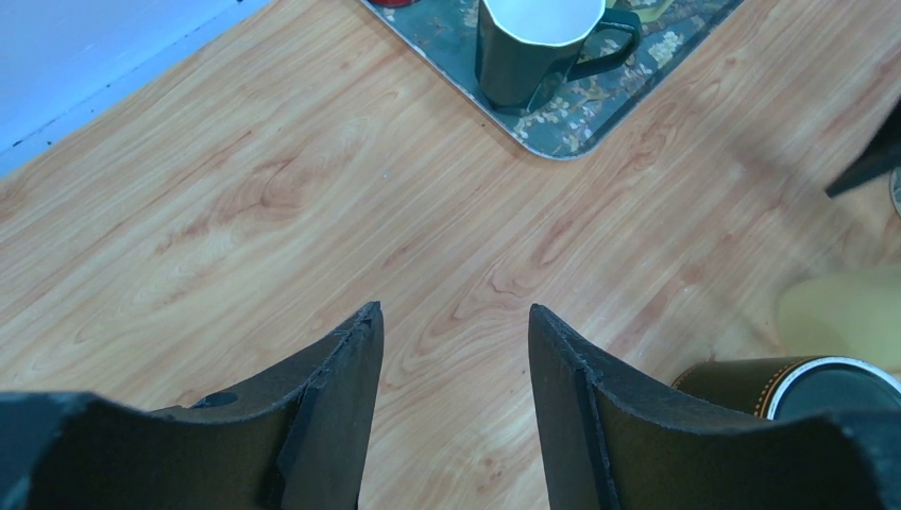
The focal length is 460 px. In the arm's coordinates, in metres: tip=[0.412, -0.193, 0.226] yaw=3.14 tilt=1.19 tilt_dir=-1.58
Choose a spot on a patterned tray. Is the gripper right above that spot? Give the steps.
Patterned tray: pixel (561, 132)
Spot straight below the gripper: (445, 363)
Offset right in the picture ≈ 0.099 m
Offset up in the picture ≈ 0.199 m
Picture right, in the arm's axes = (cos(yaw), sin(yaw)) = (cos(3.14), sin(3.14)) = (-1.000, 0.002)
Picture up, in the arm's axes = (-sin(yaw), cos(yaw)) = (-0.002, -1.000)
Move = offset right × picture right + offset up × picture up = 0.099 × (-1.000, 0.002) + 0.199 × (-0.002, -1.000) = (-0.099, -0.199) m
New position = tip + move = (0.412, -0.193) + (-0.099, -0.199) = (0.313, -0.392) m
Distance to move = √((-0.099)² + (-0.199)²) = 0.222 m
Lined up (within 0.02 m)? 0.222 ≥ 0.02, so no
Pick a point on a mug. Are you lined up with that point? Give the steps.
Mug: pixel (533, 31)
Spot straight below the gripper: (445, 363)
Offset right in the picture ≈ 0.053 m
Offset up in the picture ≈ 0.201 m
Picture right, in the arm's axes = (cos(yaw), sin(yaw)) = (cos(3.14), sin(3.14)) = (-1.000, 0.002)
Picture up, in the arm's axes = (-sin(yaw), cos(yaw)) = (-0.002, -1.000)
Move = offset right × picture right + offset up × picture up = 0.053 × (-1.000, 0.002) + 0.201 × (-0.002, -1.000) = (-0.053, -0.201) m
New position = tip + move = (0.412, -0.193) + (-0.053, -0.201) = (0.359, -0.394) m
Distance to move = √((-0.053)² + (-0.201)²) = 0.208 m
Lined up (within 0.02 m)? 0.208 ≥ 0.02, so no
